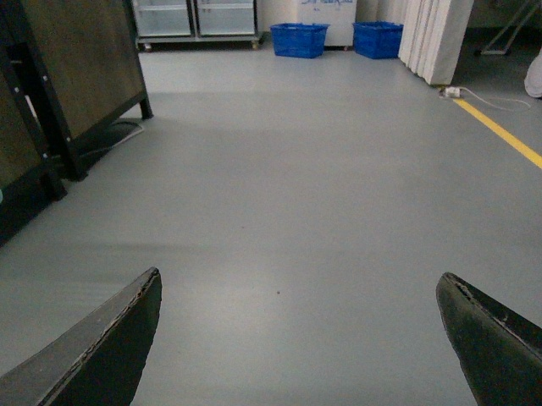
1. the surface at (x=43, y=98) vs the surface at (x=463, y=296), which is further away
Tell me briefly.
That would be the surface at (x=43, y=98).
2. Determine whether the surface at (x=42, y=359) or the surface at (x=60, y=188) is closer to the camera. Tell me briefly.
Pretty sure it's the surface at (x=42, y=359).
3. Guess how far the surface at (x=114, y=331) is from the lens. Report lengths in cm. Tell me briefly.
7.3cm, roughly.
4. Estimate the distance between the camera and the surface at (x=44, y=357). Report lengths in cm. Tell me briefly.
6.5cm from the camera.
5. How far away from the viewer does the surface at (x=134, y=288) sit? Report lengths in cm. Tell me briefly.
Somewhere near 8.5cm.
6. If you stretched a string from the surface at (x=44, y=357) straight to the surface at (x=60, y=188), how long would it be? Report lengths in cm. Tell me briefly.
Around 129.4cm.
